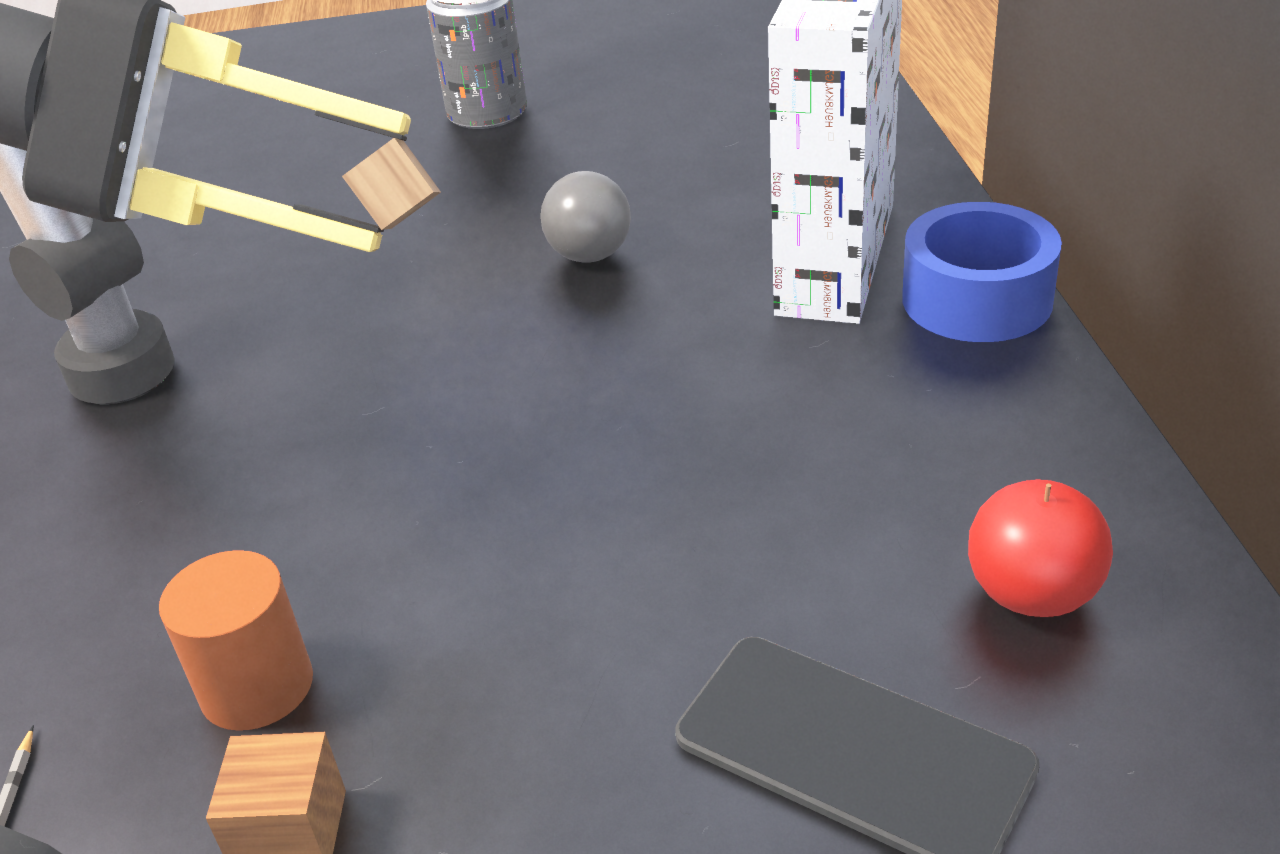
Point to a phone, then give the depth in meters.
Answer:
(859, 752), 0.632 meters

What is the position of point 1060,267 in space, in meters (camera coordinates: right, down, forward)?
(0.465, -0.176, 1.485)

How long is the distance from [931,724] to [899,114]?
663 mm

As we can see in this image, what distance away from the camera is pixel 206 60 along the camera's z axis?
25.37 inches

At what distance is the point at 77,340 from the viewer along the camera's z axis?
2.951 feet

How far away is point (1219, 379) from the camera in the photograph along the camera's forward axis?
1.172 m

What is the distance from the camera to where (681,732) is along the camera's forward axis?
2.132ft

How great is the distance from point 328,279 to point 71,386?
0.203 m

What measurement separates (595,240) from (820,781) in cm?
47.3

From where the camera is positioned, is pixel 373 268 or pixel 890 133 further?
pixel 373 268

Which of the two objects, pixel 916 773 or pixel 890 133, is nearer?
pixel 916 773

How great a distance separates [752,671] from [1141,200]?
2.618ft

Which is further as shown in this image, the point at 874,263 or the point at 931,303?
the point at 874,263

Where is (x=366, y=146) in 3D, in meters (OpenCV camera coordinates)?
(-0.242, -0.248, 1.188)

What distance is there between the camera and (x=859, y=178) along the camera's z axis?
0.848 metres

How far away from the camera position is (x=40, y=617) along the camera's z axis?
0.758 meters

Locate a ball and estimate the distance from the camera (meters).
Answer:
(585, 216), 0.961 meters

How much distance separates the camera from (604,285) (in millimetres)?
981

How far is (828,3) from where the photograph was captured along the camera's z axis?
2.696 feet
